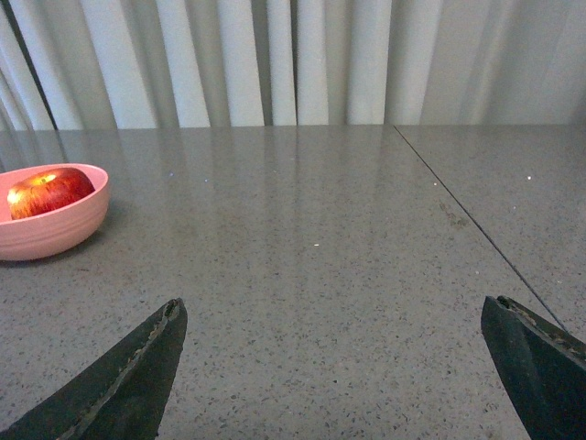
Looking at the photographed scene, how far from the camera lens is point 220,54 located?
2.221 ft

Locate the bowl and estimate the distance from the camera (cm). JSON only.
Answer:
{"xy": [46, 231], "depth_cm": 29.8}

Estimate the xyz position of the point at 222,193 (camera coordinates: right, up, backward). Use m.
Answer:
(-0.089, 0.038, -0.454)

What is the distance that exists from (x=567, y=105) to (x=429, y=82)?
10.88 inches

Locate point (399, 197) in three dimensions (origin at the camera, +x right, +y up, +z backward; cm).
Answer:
(12.8, 3.3, -44.1)

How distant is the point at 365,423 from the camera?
19.9cm

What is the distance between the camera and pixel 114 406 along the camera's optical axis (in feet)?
0.220

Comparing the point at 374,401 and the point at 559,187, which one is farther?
the point at 559,187

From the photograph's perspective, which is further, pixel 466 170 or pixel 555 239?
pixel 466 170

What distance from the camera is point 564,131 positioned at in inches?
26.32

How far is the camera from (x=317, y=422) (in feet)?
0.659

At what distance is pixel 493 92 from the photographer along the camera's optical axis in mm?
720

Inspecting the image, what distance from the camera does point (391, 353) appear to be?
9.45 inches

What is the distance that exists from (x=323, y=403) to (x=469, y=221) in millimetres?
269

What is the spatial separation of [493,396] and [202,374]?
175 millimetres

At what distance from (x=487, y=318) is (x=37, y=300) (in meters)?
0.320

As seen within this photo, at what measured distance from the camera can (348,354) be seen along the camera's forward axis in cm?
24.0
